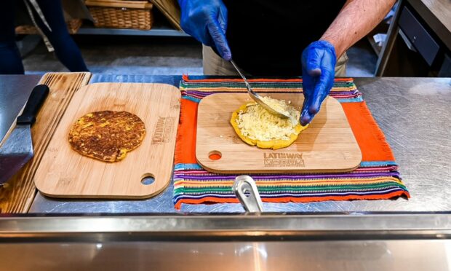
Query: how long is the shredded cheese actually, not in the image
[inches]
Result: approx. 4.8 inches
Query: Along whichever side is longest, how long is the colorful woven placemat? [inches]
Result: approx. 15.9 inches
